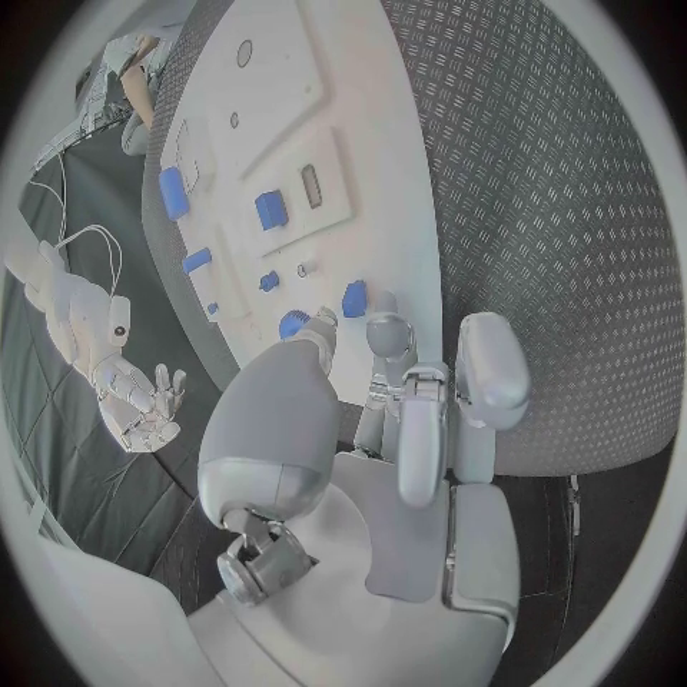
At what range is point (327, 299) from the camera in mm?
174

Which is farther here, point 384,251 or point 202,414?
point 202,414

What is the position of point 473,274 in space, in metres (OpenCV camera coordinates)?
(0.084, -0.038, 0.109)

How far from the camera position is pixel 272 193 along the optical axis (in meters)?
0.126

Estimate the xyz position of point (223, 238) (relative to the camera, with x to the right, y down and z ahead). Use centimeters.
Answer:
(-15.1, -10.6, 19.9)

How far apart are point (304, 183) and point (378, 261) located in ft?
0.231

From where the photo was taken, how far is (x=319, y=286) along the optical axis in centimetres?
17.0

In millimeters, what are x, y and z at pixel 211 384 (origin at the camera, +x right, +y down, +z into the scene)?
(-883, 203, 1084)

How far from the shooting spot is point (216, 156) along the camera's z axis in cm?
14.3

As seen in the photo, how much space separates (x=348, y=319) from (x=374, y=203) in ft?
0.273

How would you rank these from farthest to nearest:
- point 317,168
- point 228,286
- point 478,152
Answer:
point 228,286 → point 317,168 → point 478,152

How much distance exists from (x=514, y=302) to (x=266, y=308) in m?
0.247

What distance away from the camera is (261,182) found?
13.7 cm

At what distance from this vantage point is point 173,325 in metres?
0.839

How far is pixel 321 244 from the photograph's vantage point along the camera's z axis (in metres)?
0.147

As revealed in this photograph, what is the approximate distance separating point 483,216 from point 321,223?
10.8 cm

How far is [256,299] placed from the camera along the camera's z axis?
0.751 ft

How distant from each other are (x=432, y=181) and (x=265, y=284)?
0.165 metres

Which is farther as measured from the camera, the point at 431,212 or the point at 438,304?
the point at 438,304

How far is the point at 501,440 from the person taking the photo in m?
0.156

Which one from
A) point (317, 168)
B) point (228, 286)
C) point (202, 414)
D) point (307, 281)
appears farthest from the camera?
point (202, 414)

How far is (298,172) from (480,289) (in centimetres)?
14.3
